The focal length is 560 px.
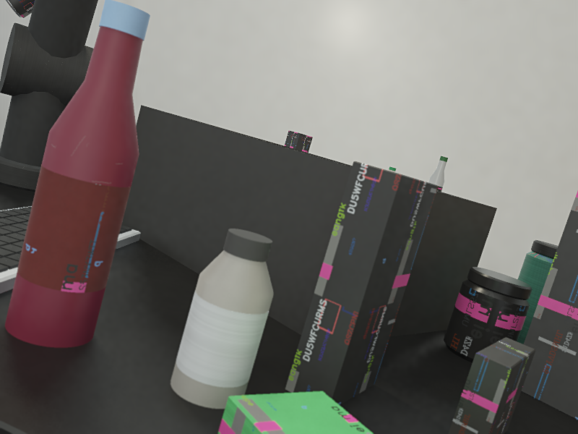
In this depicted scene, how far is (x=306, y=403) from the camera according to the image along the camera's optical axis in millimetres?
336

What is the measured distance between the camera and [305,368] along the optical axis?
16.06 inches

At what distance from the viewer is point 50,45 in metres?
0.823

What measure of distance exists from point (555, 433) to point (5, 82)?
0.818 m

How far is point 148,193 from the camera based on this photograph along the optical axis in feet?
2.443

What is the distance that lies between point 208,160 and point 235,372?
0.356 meters

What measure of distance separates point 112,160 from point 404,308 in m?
0.390

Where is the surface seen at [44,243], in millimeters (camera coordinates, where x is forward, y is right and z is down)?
(367, -160, 17)

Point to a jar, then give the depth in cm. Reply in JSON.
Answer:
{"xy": [486, 312], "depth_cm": 61.0}

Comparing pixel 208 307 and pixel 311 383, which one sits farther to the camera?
pixel 311 383

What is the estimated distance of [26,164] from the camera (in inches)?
33.69

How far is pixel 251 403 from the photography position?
31.6 centimetres

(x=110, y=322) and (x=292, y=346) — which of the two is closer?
(x=110, y=322)

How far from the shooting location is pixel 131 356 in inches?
15.71

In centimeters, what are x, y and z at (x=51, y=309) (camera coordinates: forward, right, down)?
(37.3, -15.7, 6.1)

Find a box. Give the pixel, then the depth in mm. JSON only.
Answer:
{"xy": [361, 282], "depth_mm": 388}

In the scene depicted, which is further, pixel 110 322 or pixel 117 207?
pixel 110 322

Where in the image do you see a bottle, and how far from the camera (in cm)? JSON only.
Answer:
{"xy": [225, 322], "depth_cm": 35.1}

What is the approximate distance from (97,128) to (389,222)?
0.203 m

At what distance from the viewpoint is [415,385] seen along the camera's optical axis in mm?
502
